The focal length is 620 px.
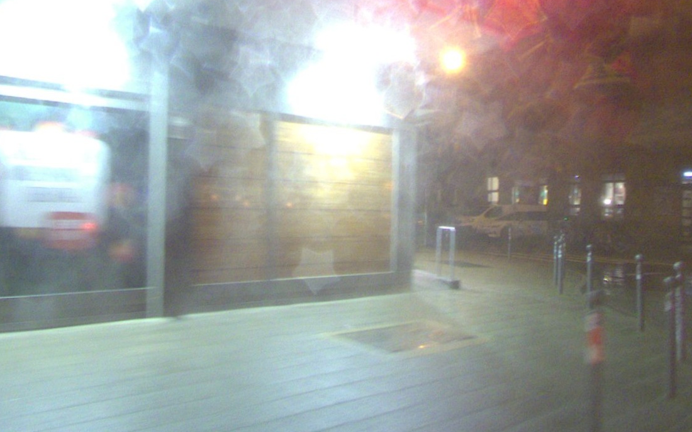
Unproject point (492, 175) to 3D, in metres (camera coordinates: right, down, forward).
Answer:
(10.11, -2.81, 46.71)

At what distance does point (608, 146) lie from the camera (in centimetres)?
3617

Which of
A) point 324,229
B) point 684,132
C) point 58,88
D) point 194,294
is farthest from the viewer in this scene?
point 684,132

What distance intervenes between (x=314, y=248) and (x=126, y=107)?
3.29 meters

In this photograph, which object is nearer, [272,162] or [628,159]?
[272,162]

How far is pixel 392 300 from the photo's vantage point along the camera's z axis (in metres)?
9.09

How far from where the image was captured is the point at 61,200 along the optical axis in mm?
6118

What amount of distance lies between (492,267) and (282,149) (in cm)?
828

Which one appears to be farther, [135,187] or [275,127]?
[275,127]

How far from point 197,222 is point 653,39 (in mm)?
28489

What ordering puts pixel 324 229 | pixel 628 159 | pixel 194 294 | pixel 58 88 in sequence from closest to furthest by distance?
pixel 58 88, pixel 194 294, pixel 324 229, pixel 628 159

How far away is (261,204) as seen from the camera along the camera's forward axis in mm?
7995

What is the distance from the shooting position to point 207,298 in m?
7.40

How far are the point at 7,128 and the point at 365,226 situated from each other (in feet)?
17.2

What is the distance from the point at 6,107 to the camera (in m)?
5.71

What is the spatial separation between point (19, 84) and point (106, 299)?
2.34 m

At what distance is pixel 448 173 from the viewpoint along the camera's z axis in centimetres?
5178

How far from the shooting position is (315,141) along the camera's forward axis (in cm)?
867

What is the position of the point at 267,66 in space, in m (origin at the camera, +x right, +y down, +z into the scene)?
(-1.03, -1.86, 7.99)

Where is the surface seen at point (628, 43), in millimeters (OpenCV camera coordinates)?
(14262, -8617, 35006)

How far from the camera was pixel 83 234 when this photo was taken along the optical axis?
6.31 meters

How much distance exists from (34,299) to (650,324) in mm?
7279
